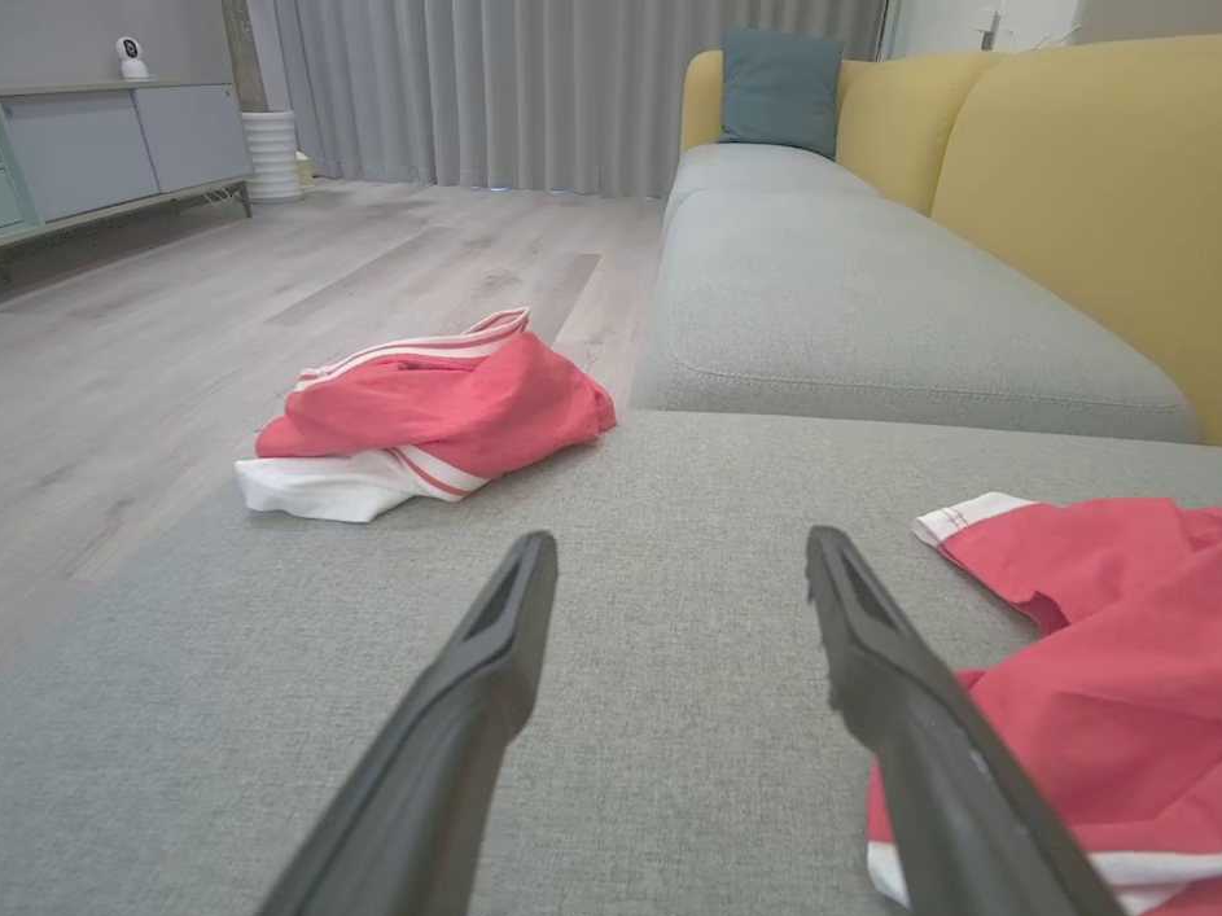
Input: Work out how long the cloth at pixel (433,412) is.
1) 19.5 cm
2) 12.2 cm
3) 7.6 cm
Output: 1
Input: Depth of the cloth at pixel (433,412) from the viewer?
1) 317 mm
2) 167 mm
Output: 1
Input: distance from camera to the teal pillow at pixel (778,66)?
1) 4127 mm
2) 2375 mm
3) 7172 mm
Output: 2
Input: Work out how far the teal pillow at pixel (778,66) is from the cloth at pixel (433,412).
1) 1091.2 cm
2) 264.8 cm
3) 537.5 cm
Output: 2
